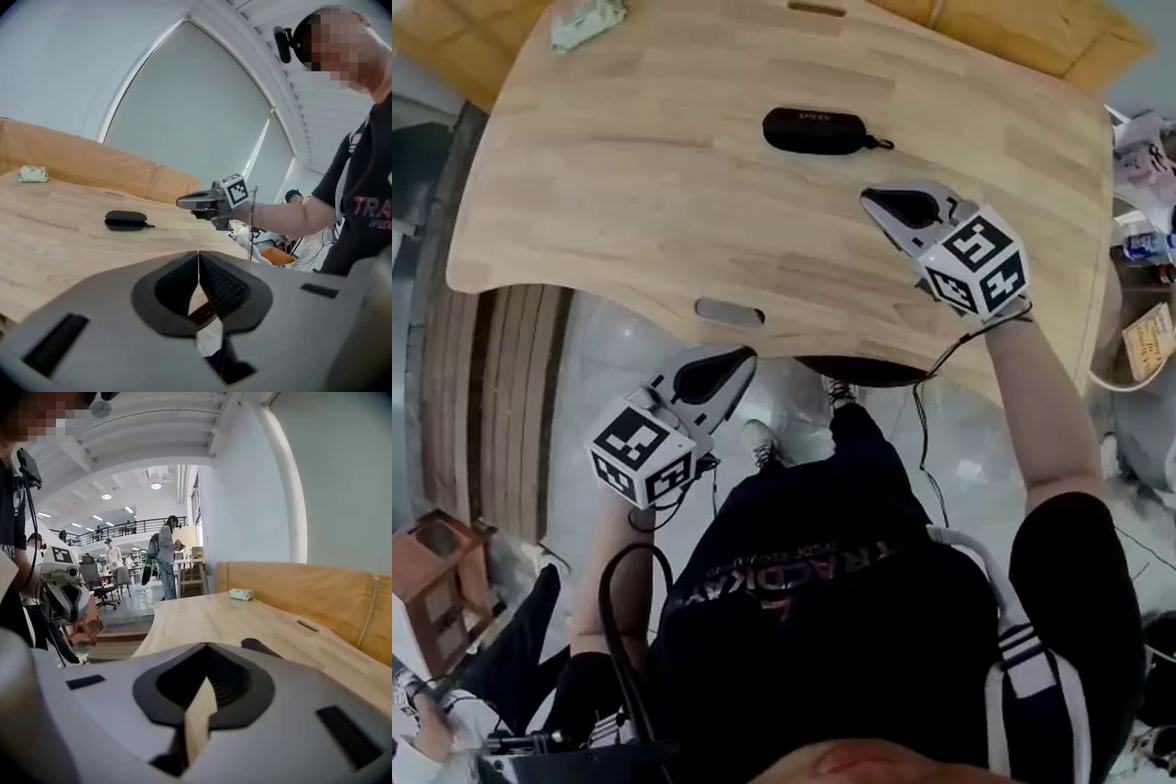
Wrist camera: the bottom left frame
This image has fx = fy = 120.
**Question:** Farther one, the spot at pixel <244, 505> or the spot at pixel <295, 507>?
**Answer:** the spot at pixel <244, 505>

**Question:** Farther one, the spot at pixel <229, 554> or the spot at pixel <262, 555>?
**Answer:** the spot at pixel <229, 554>

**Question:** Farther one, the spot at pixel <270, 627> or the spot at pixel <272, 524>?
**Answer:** the spot at pixel <272, 524>

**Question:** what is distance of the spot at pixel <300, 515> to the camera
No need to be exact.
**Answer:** about 454 mm

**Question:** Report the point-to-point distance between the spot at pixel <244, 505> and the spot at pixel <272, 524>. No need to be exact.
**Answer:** about 424 mm

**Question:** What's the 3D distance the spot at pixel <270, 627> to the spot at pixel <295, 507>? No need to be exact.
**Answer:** about 698 mm

